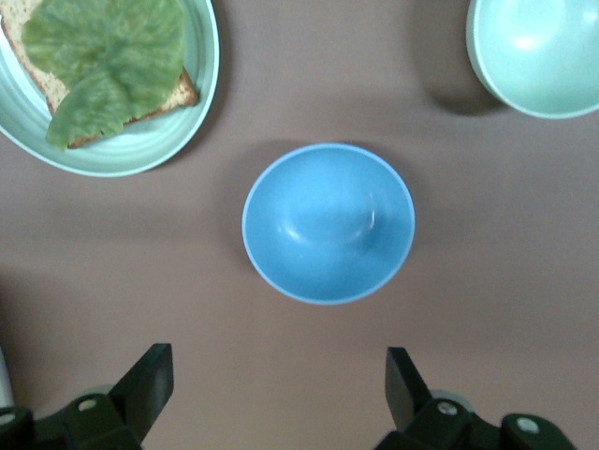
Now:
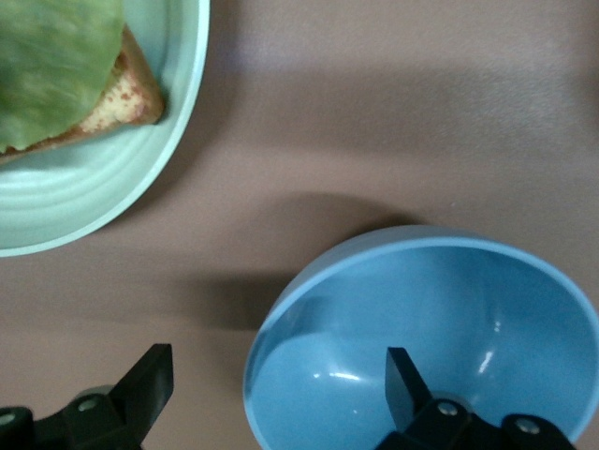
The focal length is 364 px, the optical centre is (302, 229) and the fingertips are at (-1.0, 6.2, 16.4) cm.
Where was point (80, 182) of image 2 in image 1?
[155, 138]
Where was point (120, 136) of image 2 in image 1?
[175, 113]
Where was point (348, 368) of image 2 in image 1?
[295, 231]
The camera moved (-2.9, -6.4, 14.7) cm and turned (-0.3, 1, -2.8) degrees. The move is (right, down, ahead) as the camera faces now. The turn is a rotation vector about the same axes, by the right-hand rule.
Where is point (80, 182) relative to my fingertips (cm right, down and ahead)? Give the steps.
In image 1: (155, 138)
Lens distortion: small
Without the rotation = (155, 138) rotated by (0.3, -1, 2.8) degrees = (152, 128)
Disparity in x = 152 − 80 = 72 px
Pixels from centre = 152 − 302 = -150 px
Depth = (focal length × move right − pixels from centre × move ahead) / disparity = (364 × (-2.9) − (-150) × 14.7) / 72 = (-1055.6 − (-2205)) / 72 = 1149.4 / 72 = 16.0 cm
Right of the camera ≈ -9.9 cm
Down from the camera ≈ -2.0 cm
From the fingertips = (right, down, depth) − fingertips = (-9.9, -2.0, 16.0) − (-1.0, 6.2, 16.4) = (-8.9, -8.2, -0.4) cm
Would the fingertips close on that exact spot? no
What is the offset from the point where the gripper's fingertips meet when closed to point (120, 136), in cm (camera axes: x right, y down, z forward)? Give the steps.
In image 1: (175, 113)
Lens distortion: small
Without the rotation = (175, 113) rotated by (0.3, -1, 2.8) degrees = (174, 104)
Disparity in x = 174 − 120 = 54 px
Pixels from centre = 174 − 302 = -128 px
Depth = (focal length × move right − pixels from centre × move ahead) / disparity = (364 × (-2.9) − (-128) × 14.7) / 54 = (-1055.6 − (-1881.6)) / 54 = 826 / 54 = 15.3 cm
Right of the camera = (x − centre x) × depth / focal length = (120 − 302) × 15.3 / 364 = -7.6 cm
Down from the camera = (y − centre y) × depth / focal length = (136 − 229) × 15.3 / 364 = -3.9 cm
From the fingertips = (right, down, depth) − fingertips = (-7.6, -3.9, 15.3) − (-1.0, 6.2, 16.4) = (-6.6, -10.1, -1.1) cm
Would the fingertips close on that exact spot? no
